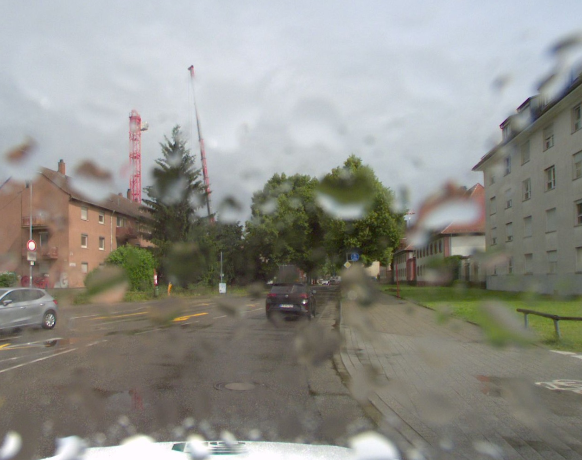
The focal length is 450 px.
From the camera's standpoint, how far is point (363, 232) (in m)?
35.1

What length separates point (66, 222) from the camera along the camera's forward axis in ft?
127

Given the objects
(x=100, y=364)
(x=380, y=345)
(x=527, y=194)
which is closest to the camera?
(x=100, y=364)

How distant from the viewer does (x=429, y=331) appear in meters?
14.0

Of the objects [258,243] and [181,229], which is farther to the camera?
[258,243]

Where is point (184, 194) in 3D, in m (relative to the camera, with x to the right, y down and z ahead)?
(-12.03, -3.92, 48.37)

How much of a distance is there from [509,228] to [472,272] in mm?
11149

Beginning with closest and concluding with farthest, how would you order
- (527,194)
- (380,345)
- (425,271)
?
1. (380,345)
2. (527,194)
3. (425,271)

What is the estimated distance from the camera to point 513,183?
132 ft

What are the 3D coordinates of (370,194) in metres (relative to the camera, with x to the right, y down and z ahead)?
(5.38, -2.43, 35.28)

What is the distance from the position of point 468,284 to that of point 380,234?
21787mm

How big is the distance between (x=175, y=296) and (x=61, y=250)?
12240 mm

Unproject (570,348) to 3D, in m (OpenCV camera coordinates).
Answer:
(5.66, 2.50, 10.63)

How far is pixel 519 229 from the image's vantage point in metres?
39.1

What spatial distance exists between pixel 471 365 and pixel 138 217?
150 feet

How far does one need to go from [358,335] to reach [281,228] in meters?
46.7

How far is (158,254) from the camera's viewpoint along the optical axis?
156 ft

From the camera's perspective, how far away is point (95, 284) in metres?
36.7

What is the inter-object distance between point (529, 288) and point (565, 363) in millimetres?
30911

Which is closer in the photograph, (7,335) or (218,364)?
(218,364)

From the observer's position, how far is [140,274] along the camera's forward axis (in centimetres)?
4152

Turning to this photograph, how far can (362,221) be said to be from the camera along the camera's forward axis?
34.2m

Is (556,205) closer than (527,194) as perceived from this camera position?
Yes
